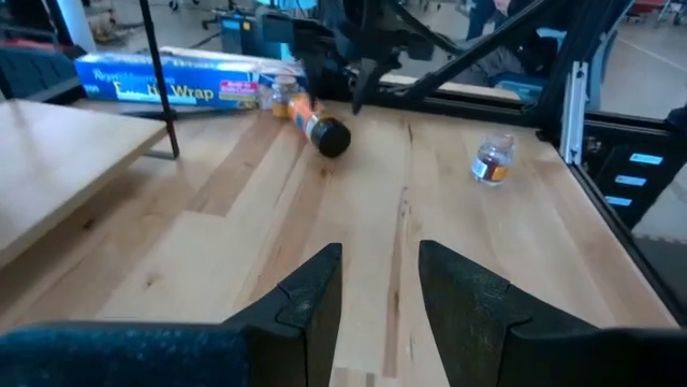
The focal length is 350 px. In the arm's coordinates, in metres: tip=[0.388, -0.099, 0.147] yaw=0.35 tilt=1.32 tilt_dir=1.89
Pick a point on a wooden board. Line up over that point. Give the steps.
Wooden board: pixel (68, 146)
Spot straight below the gripper: below the image
Error right in the image: about -0.275 m
Error up in the image: about 0.226 m
Image right, in the arm's axes = (cos(yaw), sin(yaw)) = (cos(0.35), sin(0.35)) = (0.939, 0.343)
Image up, in the arm's axes = (-sin(yaw), cos(yaw)) = (-0.343, 0.939)
Move = error right * image right + error up * image up = -0.275 * (0.939, 0.343) + 0.226 * (-0.343, 0.939) = (-0.336, 0.118) m
New position = tip + move = (0.388, -0.099) + (-0.336, 0.118) = (0.052, 0.019) m
Distance to move = sqrt((-0.336)^2 + 0.118^2) = 0.356 m
Lined up before the move (within 0.02 m)? 0.356 >= 0.02, so no
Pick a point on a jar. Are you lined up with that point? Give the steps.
Jar: pixel (490, 166)
Spot straight below the gripper: below the image
Error right in the image: about 0.173 m
Error up in the image: about 0.284 m
Image right, in the arm's axes = (cos(yaw), sin(yaw)) = (cos(0.35), sin(0.35)) = (0.939, 0.343)
Image up, in the arm's axes = (-sin(yaw), cos(yaw)) = (-0.343, 0.939)
Move = error right * image right + error up * image up = 0.173 * (0.939, 0.343) + 0.284 * (-0.343, 0.939) = (0.065, 0.326) m
New position = tip + move = (0.388, -0.099) + (0.065, 0.326) = (0.453, 0.227) m
Distance to move = sqrt(0.065^2 + 0.326^2) = 0.332 m
Lined up (within 0.02 m)? 0.332 >= 0.02, so no
